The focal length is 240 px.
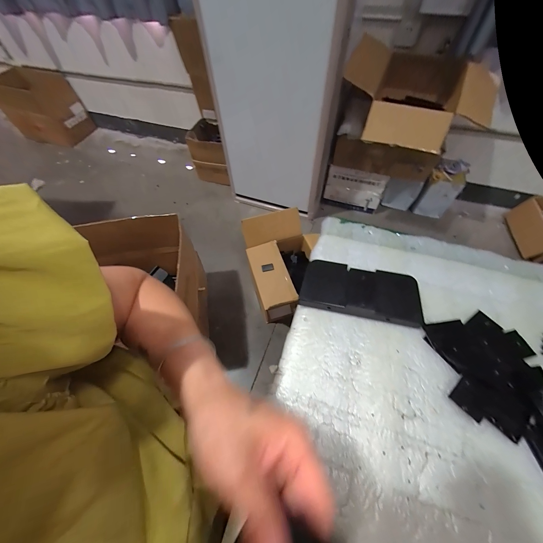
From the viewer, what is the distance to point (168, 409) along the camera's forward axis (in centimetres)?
29.0

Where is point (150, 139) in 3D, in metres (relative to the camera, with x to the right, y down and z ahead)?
(-1.069, -1.163, 2.091)

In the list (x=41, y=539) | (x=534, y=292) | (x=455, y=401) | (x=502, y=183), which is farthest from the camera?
(x=502, y=183)

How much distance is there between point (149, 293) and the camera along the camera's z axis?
277 millimetres

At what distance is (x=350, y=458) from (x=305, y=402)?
0.226 ft

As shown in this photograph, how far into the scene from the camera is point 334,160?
1.318m

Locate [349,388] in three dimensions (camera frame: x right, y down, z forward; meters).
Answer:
(0.096, 0.144, 0.292)

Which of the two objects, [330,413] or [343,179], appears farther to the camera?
[343,179]

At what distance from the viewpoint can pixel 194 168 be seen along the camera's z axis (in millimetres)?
1829

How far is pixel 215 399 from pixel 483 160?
1.821 m

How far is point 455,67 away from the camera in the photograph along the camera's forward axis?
100.4 centimetres

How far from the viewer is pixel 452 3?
881mm

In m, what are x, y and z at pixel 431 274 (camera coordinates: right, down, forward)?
(0.248, 0.005, 0.367)

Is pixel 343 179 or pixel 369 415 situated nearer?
pixel 369 415

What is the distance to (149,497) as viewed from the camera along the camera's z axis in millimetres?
238

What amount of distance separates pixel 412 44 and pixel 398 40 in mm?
73

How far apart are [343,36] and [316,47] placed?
0.289 meters

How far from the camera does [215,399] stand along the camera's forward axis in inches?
6.73

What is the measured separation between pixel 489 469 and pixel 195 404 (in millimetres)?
311

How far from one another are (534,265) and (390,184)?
120.4 centimetres

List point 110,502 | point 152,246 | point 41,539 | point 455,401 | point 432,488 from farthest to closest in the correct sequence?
point 152,246
point 455,401
point 432,488
point 110,502
point 41,539

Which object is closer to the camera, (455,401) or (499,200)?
(455,401)

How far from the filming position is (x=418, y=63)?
3.309 ft
